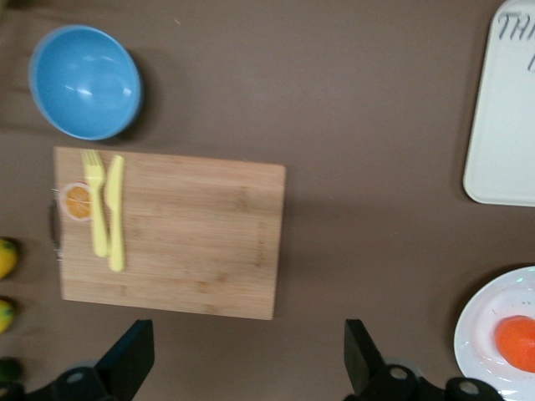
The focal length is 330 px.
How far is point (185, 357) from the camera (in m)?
0.530
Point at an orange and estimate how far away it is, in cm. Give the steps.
Position in the image: (515, 332)
Edges: (514, 316), (514, 367)
Apparent size = 367 - 316 = 51 px
Real size ~ 7.1 cm
Distance from the camera = focal length * real size / apparent size = 330 * 7.1 / 51 = 45.9 cm
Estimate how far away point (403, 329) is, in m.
0.509
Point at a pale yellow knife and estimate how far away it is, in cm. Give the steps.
Position in the image: (114, 187)
Edges: (114, 156), (115, 271)
Apparent size = sqrt((115 - 114)**2 + (271 - 156)**2) = 115 px
Real size ~ 17.2 cm
Distance from the camera = focal length * real size / apparent size = 330 * 17.2 / 115 = 49.4 cm
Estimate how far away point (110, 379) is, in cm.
11.3
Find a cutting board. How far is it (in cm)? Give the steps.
Position in the image: (201, 217)
Edges: (60, 223), (278, 242)
Apparent size = sqrt((278 - 60)**2 + (242 - 223)**2) = 219 px
Real size ~ 32.7 cm
Distance from the camera = focal length * real size / apparent size = 330 * 32.7 / 219 = 49.3 cm
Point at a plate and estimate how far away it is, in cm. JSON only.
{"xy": [507, 296], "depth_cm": 48.6}
